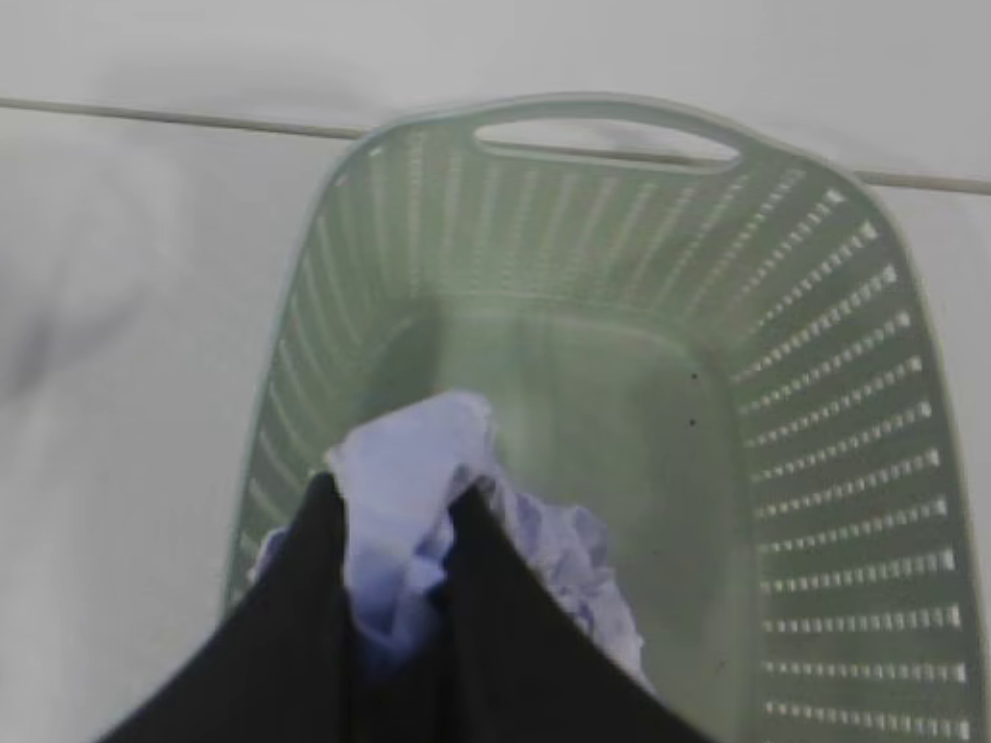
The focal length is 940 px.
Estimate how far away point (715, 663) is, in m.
0.269
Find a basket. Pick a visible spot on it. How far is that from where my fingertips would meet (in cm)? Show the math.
Where the fingertips would meet: at (386, 505), depth ~ 12.1 cm
Basket: at (824, 515), depth ~ 25.3 cm
Forward = object depth - fingertip depth = 25.3 - 12.1 = 13.2 cm
Right of the fingertips ~ 11.5 cm
Down from the fingertips ~ 3.0 cm
Total distance = sqrt(forward**2 + right**2 + down**2) = sqrt(13.2**2 + 11.5**2 + 3.0**2) = 17.8 cm
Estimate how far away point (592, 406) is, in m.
0.294
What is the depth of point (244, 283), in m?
0.306
